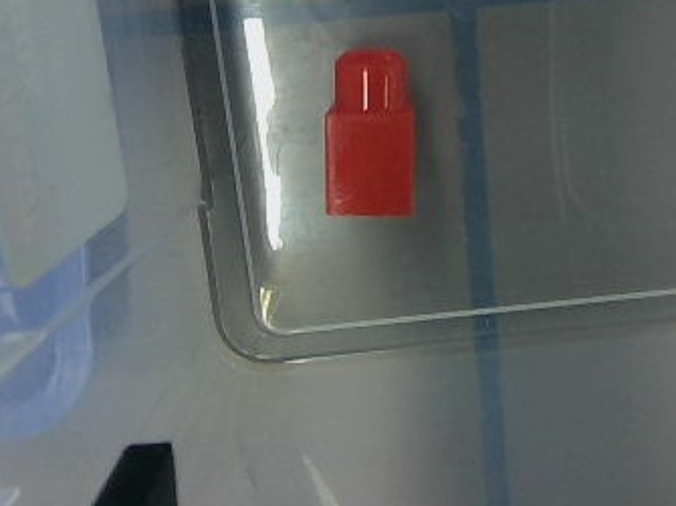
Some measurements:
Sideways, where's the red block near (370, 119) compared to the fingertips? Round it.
Approximately 2 centimeters left.

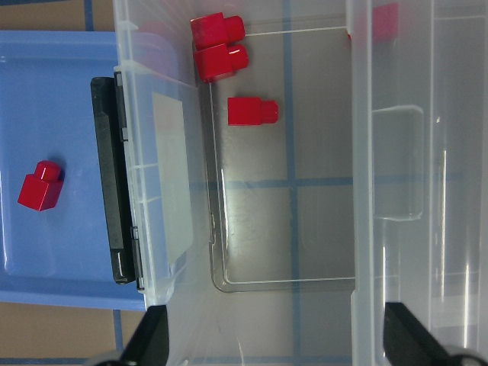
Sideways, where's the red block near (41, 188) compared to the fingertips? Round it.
Approximately 26 centimeters left.

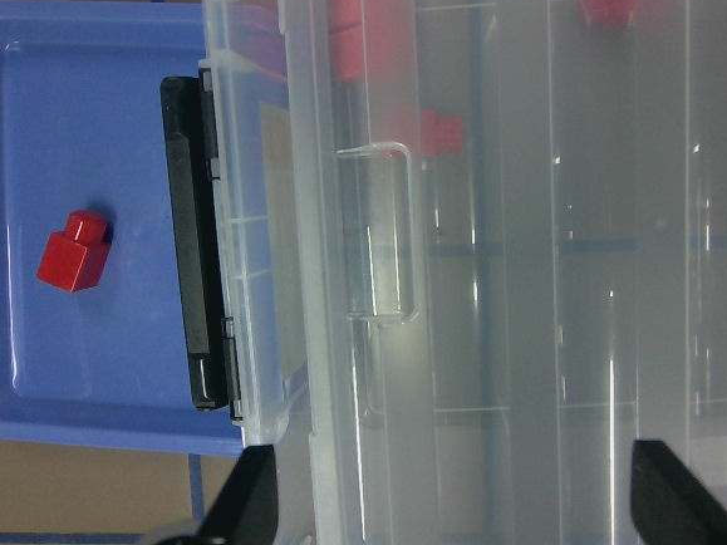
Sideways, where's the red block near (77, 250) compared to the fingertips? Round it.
Approximately 26 centimeters left.

